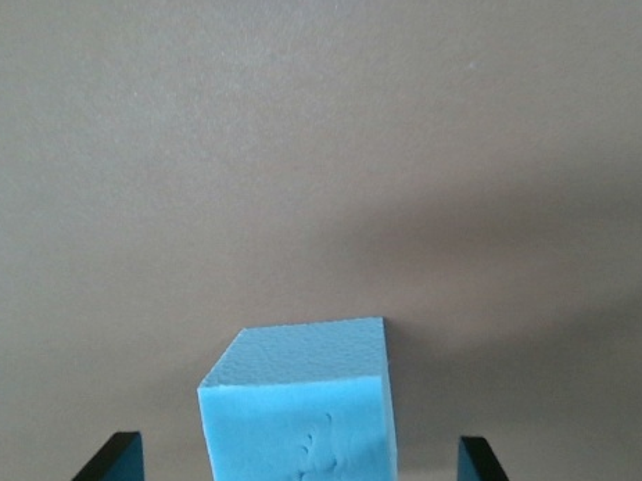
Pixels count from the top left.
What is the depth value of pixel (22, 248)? approximately 234 mm
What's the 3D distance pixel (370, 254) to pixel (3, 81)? approximately 165 mm
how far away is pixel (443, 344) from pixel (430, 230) approximately 47 mm
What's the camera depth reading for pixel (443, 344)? approximately 217 mm
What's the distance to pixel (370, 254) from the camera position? approximately 215 mm
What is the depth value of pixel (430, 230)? approximately 211 mm
